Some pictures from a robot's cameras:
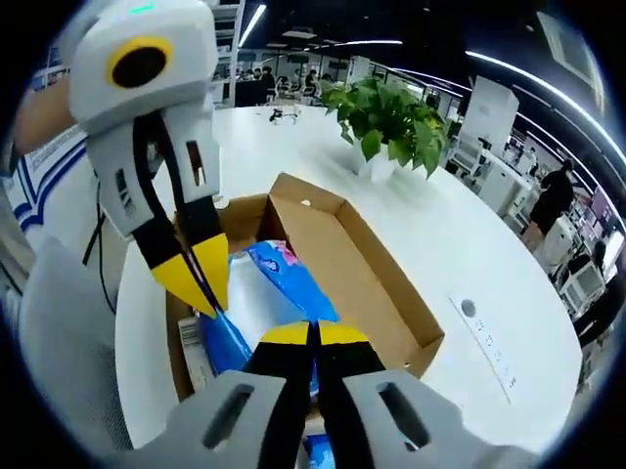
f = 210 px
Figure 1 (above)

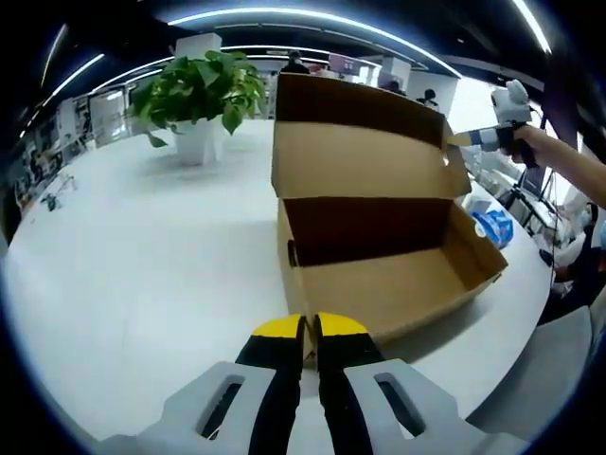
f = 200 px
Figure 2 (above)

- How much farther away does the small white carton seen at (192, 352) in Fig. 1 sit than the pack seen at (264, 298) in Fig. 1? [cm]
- about 2.2 cm
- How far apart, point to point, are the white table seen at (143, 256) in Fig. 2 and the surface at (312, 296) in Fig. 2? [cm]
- about 25.5 cm
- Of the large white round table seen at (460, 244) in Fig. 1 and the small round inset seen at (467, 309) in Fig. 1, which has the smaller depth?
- the small round inset
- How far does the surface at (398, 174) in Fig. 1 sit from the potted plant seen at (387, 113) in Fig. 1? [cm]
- about 28.6 cm
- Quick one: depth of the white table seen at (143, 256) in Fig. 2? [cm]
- about 21.9 cm
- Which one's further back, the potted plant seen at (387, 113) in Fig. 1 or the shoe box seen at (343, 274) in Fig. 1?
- the potted plant
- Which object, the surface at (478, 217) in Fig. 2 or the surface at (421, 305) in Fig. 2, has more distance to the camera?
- the surface at (478, 217) in Fig. 2
